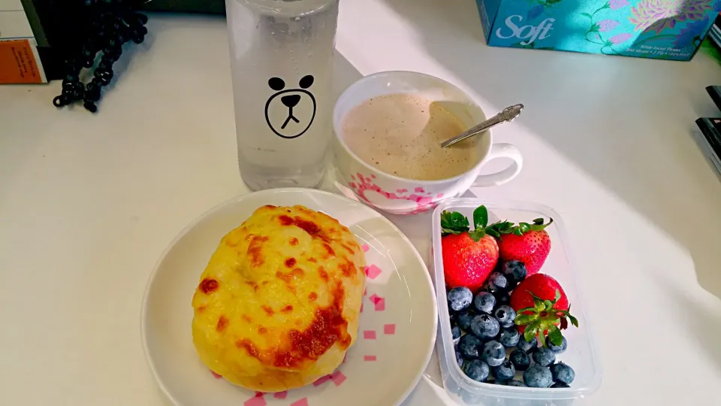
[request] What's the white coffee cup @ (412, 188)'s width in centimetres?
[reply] 13.3 centimeters
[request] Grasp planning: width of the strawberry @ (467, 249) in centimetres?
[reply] 3.6 centimeters
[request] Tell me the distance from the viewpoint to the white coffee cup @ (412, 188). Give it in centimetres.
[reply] That's 53.7 centimeters.
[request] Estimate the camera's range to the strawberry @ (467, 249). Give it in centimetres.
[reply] Roughly 53.5 centimeters.
